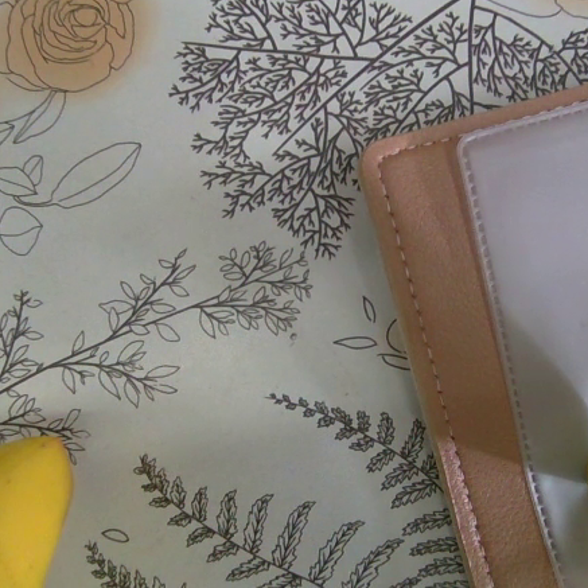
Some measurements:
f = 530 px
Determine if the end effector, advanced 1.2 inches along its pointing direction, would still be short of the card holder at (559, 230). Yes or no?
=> No.
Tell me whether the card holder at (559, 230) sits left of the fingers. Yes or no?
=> No.
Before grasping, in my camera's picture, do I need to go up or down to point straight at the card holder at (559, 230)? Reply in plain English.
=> In the gripper's camera frame, the direction toward the card holder at (559, 230) is up.
